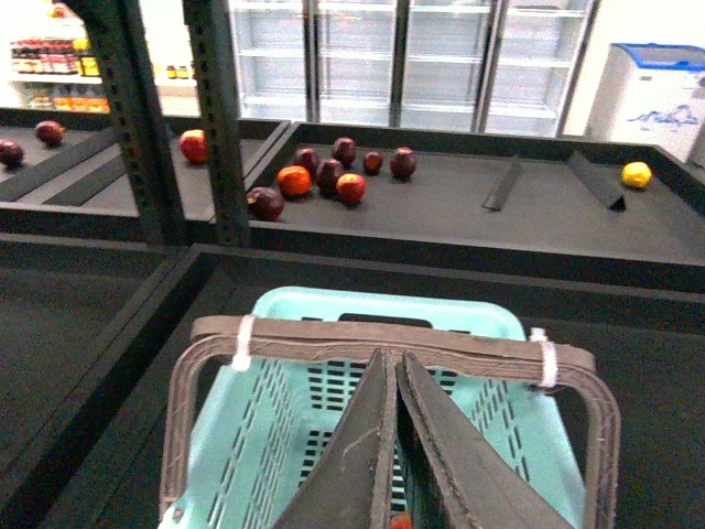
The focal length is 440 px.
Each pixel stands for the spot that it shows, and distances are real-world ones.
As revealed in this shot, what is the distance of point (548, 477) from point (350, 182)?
88.6 centimetres

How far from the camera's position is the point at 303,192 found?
1.167 m

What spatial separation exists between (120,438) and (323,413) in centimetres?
25.4

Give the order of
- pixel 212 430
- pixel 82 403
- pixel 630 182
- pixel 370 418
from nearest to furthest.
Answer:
pixel 370 418, pixel 212 430, pixel 82 403, pixel 630 182

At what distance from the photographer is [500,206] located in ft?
3.751

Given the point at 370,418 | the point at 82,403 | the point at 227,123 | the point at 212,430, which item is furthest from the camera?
the point at 227,123

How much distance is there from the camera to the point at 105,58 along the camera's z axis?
2.171 ft

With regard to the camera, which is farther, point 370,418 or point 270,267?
point 270,267

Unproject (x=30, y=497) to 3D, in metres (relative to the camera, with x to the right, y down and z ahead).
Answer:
(-0.334, 0.237, 0.453)

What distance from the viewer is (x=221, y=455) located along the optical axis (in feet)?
1.153

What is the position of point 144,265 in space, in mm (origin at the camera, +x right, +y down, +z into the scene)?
(-397, -9, 837)

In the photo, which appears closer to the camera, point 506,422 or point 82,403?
point 506,422

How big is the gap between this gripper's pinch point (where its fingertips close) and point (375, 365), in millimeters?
4

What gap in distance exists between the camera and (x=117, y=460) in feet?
1.705

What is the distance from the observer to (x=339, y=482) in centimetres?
6.1

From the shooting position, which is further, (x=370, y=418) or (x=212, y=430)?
(x=212, y=430)

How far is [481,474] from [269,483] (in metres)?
0.462

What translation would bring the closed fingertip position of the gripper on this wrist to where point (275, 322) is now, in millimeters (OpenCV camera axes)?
(-59, 13, 189)

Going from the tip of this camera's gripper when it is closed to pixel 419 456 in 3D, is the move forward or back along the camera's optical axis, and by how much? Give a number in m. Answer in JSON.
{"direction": "back", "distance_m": 0.024}

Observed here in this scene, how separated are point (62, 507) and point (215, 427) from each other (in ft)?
0.909

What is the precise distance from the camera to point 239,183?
0.785 meters

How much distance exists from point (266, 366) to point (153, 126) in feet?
1.716

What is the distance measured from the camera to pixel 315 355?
0.922ft

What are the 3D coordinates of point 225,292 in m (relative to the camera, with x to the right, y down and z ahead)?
(-0.231, 0.042, 0.797)

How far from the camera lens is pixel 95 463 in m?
0.514

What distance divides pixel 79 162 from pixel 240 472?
139.2 centimetres

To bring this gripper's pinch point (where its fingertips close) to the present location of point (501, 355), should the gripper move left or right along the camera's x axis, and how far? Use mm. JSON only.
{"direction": "right", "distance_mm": 85}
